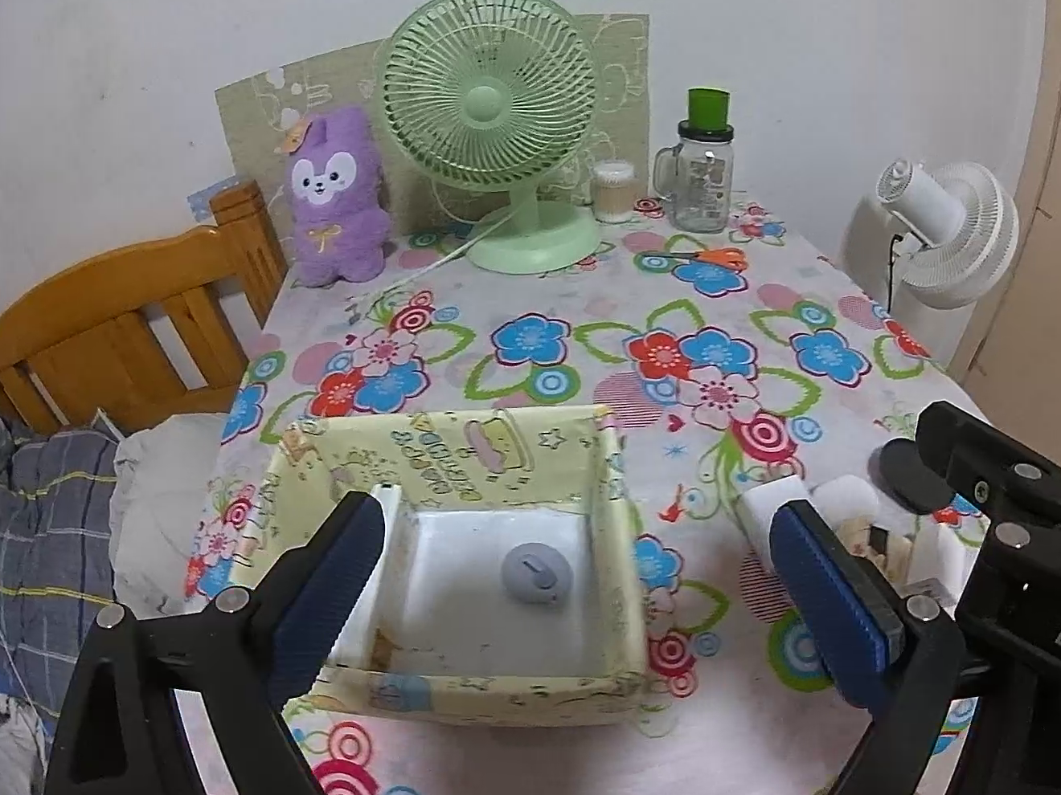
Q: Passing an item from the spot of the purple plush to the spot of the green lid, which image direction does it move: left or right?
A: Right.
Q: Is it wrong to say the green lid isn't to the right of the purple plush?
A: Yes.
